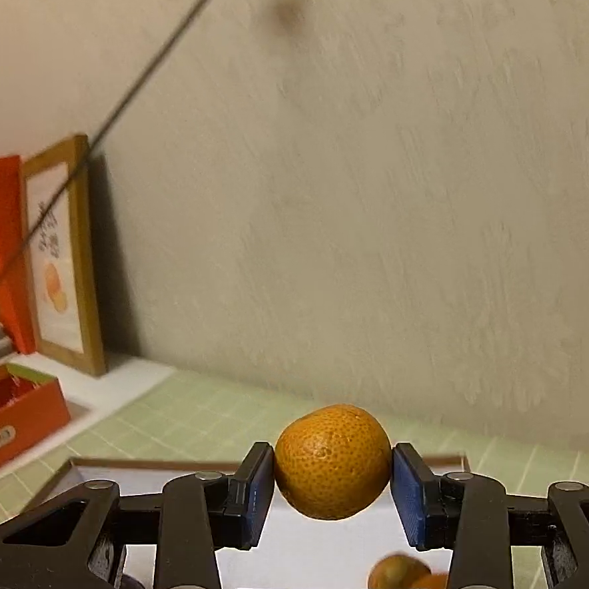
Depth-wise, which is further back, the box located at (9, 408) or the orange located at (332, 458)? The box, by depth.
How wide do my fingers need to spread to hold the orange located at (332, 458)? Maybe 3.2 cm.
